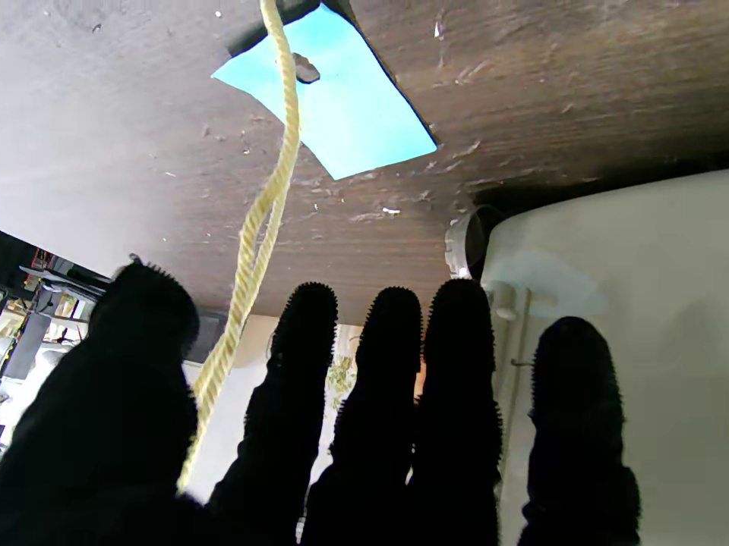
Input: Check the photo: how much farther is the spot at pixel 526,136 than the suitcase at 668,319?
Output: 0.040 m
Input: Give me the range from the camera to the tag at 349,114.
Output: 0.240 m
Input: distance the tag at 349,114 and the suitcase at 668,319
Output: 0.188 m
